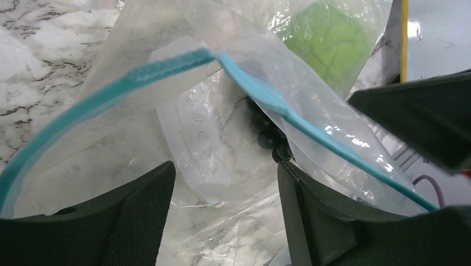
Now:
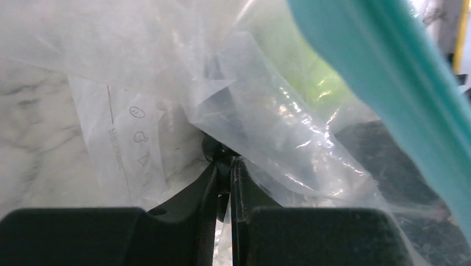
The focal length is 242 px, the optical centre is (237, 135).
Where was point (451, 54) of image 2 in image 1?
[399, 74]
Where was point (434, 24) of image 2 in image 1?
[381, 50]
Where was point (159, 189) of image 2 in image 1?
hidden
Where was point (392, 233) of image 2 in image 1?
on the gripper
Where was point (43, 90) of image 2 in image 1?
[37, 110]
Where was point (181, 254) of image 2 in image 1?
on the gripper
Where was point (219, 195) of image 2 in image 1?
moved
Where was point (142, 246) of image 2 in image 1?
on the gripper
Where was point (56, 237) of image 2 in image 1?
on the gripper
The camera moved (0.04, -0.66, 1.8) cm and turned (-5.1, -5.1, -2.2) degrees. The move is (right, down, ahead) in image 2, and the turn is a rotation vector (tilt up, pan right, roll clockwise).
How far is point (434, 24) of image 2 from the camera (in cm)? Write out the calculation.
In image 1: (381, 50)
Lens distortion: small
Without the rotation = (381, 50) rotated by (5.1, 5.1, 2.2) degrees = (422, 25)
Disparity in x = 422 - 434 = -12 px
Pixels from centre = 422 - 237 = 185 px
Depth = (focal length · move right - pixels from centre · move ahead) / disparity = (242 · 0.04 - 185 · 1.8) / (-12) = (9.68 - 333) / (-12) = -323.32 / (-12) = 26.9 cm
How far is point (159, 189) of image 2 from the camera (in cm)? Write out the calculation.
In image 1: hidden, so can't triangulate
Estimated depth ≈ 16.2 cm
